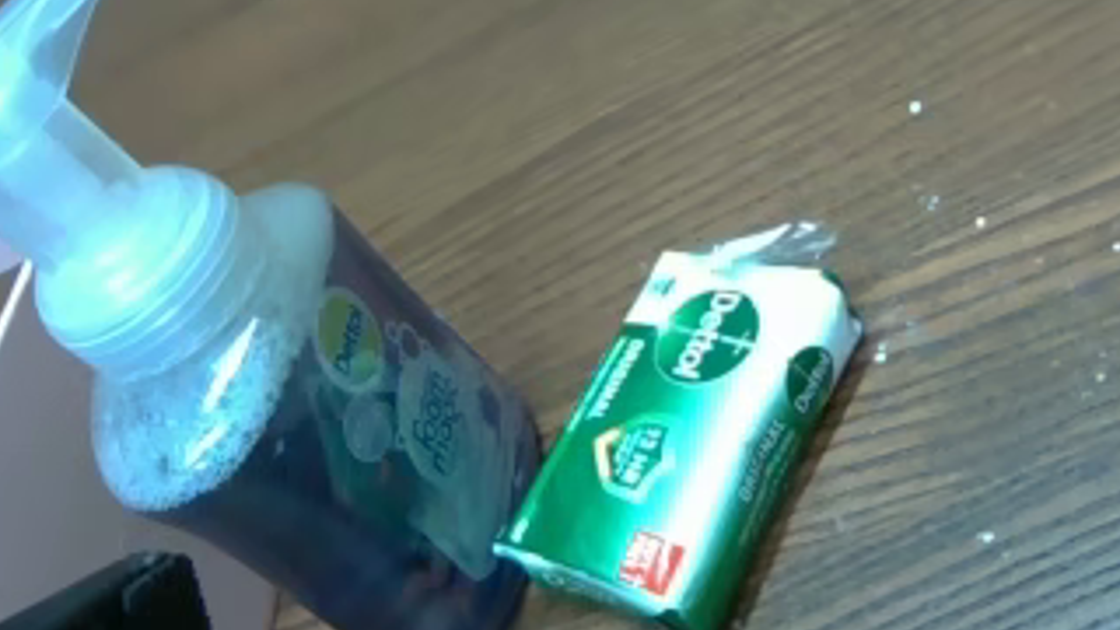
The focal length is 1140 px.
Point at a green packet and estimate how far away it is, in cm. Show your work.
Position in the image: (656, 491)
Edges: (603, 599), (761, 263)
Size in the image = √((761 − 603)² + (599 − 263)²) = 371 px
Real size ≈ 8.6 cm
Distance from the camera = focal length × real size / size in the image = 1140 × 8.6 / 371 = 26.4 cm
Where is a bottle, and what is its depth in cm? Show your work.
Position in the image: (313, 432)
Edges: (98, 464), (355, 227)
Size in the image = √((355 − 98)² + (464 − 227)²) = 350 px
Real size ≈ 6.9 cm
Distance from the camera = focal length × real size / size in the image = 1140 × 6.9 / 350 = 22.5 cm
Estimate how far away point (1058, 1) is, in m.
0.34
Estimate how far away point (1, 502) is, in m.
0.26
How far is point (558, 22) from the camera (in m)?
0.46
